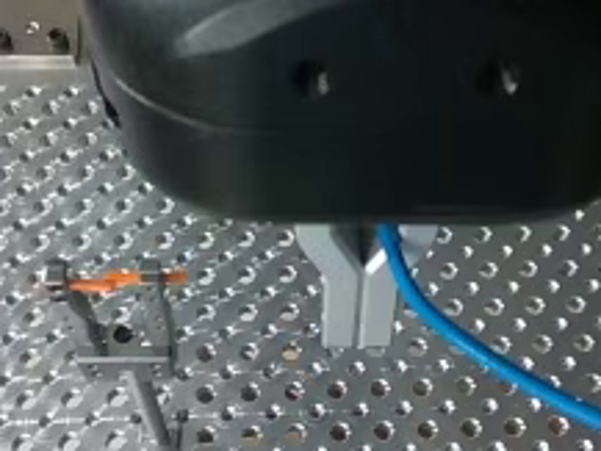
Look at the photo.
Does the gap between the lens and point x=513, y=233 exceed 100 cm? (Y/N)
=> N
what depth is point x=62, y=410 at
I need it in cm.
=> 37.2
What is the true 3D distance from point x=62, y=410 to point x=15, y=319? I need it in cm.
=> 5.1
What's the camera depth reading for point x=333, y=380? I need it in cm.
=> 38.5
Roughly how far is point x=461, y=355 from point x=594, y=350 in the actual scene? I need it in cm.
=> 6.4
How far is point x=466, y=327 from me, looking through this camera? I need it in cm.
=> 40.1
